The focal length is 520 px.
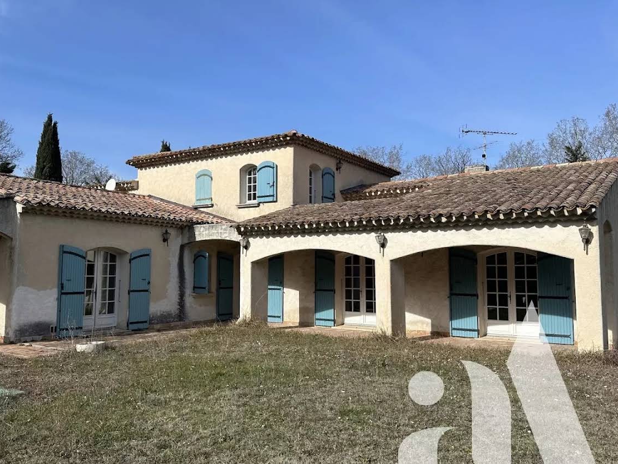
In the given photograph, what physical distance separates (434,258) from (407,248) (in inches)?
58.5

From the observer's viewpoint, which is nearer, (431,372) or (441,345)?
(431,372)

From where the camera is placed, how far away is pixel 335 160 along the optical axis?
17.2 m

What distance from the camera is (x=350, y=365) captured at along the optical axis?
26.7ft

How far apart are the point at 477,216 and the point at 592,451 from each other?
5715 millimetres

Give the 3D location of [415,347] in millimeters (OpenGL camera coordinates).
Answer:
(2011, -2180, -9906)

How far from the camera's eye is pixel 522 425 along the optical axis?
212 inches

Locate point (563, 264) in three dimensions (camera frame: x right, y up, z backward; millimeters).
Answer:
(5028, -642, -10550)

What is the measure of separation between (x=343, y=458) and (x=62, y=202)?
9.15 m

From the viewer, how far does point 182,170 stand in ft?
55.8

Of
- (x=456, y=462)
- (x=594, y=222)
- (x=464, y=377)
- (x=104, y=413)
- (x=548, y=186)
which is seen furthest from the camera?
(x=548, y=186)

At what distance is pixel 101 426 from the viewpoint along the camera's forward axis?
5103mm

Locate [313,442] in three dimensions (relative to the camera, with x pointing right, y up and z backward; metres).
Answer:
(0.04, -1.94, -4.78)

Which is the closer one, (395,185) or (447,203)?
(447,203)

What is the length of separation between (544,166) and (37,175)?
2215cm

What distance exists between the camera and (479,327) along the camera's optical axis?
1153cm

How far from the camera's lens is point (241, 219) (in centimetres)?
1591

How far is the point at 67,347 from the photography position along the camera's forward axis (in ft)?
31.6

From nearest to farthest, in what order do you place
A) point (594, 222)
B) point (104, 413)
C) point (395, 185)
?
point (104, 413) → point (594, 222) → point (395, 185)

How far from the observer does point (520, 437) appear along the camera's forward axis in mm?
5010

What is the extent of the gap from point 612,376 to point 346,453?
5060mm

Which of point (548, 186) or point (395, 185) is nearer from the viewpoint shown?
point (548, 186)

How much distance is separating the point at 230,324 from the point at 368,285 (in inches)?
145
